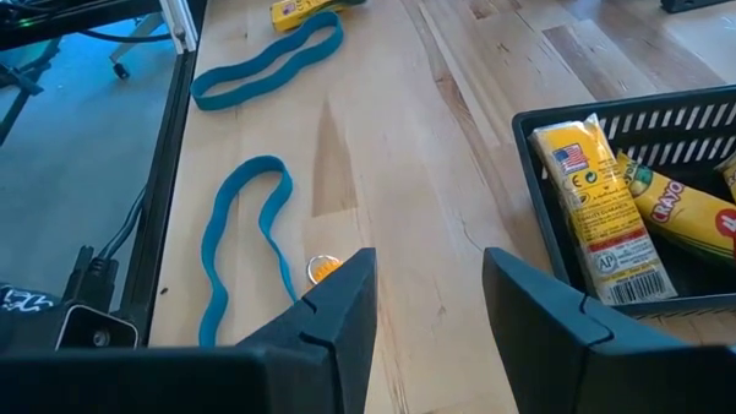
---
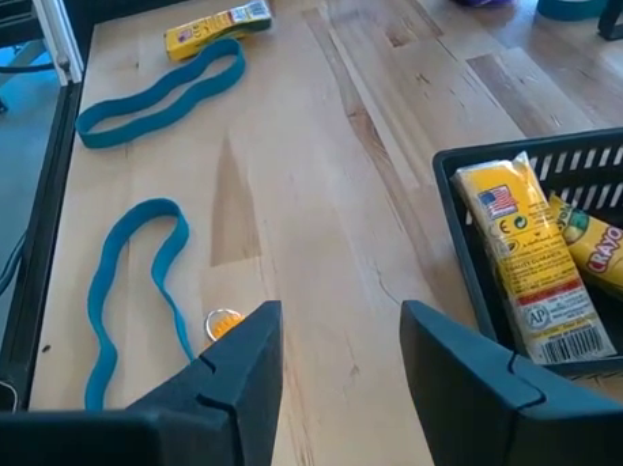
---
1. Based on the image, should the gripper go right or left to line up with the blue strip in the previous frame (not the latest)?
left
